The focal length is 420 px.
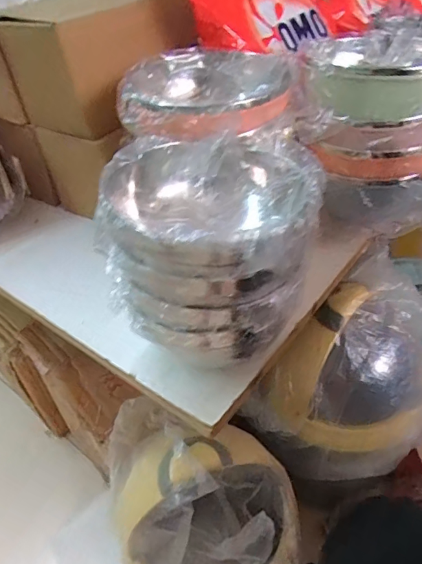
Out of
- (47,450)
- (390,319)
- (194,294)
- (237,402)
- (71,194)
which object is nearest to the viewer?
(194,294)

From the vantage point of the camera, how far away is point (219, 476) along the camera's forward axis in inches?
17.30

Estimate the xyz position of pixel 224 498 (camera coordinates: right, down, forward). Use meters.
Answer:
(0.015, 0.248, 0.484)

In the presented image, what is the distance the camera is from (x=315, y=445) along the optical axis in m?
0.564

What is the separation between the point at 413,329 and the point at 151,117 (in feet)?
1.358

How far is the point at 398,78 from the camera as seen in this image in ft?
1.220

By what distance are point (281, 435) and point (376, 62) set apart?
1.590ft

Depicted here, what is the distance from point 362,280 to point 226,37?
34.2 cm

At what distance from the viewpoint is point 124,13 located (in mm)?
510

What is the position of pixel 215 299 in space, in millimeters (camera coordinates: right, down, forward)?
(3, 12, 284)

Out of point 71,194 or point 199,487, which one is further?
point 71,194

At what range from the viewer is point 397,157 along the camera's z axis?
42.3cm

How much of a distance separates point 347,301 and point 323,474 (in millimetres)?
246

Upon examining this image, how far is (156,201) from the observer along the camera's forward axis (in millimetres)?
339

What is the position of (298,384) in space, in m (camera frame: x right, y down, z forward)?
(0.111, 0.130, 0.531)

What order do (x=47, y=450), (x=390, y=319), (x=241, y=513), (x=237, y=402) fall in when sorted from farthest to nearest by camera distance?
(x=47, y=450) > (x=390, y=319) > (x=241, y=513) > (x=237, y=402)

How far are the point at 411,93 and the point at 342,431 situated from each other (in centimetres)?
40.5

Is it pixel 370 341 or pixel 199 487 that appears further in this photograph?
pixel 370 341

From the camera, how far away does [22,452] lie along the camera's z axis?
2.945 feet

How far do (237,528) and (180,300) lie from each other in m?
0.328

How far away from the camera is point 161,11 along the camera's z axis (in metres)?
0.513

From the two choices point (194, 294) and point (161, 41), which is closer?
point (194, 294)

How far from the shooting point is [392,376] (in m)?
0.517
